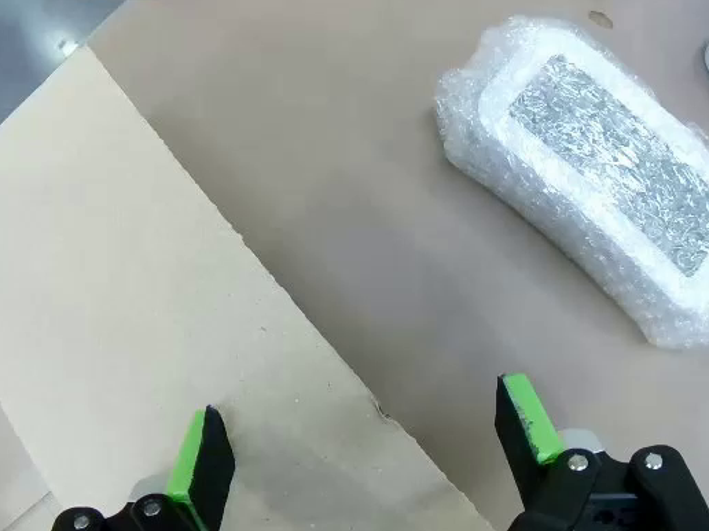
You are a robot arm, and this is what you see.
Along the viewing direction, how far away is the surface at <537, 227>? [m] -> 0.222
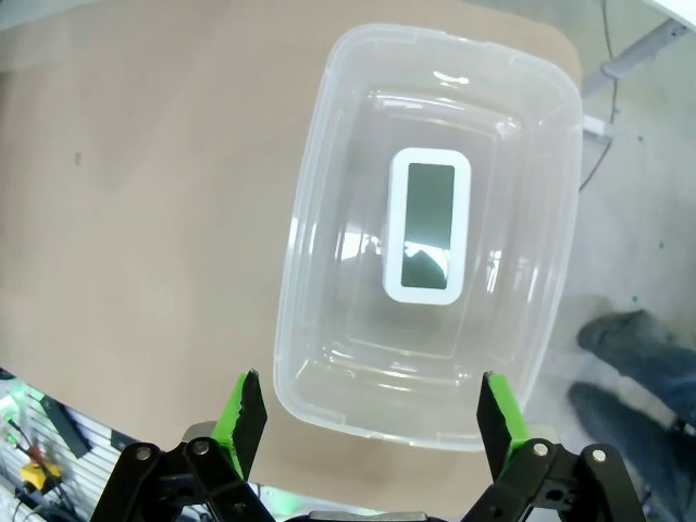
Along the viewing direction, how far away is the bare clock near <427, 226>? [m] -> 0.329
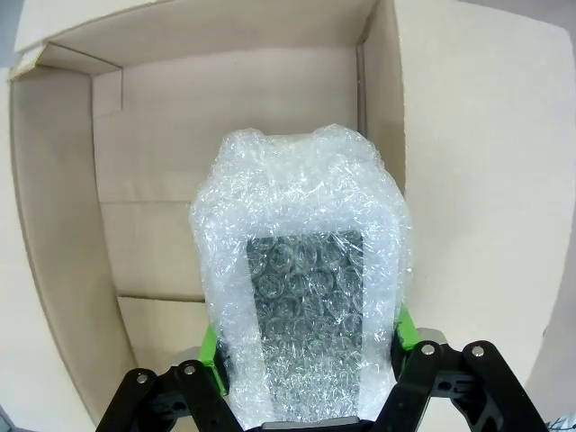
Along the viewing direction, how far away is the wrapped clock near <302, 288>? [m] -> 0.109
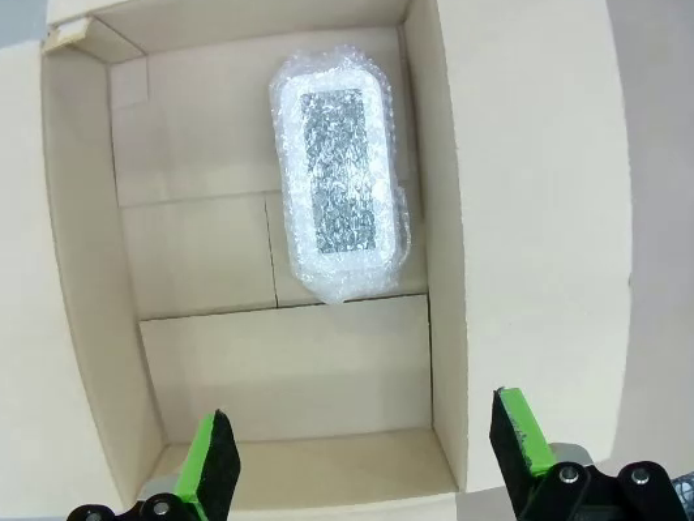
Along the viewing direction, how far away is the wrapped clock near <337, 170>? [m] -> 0.317
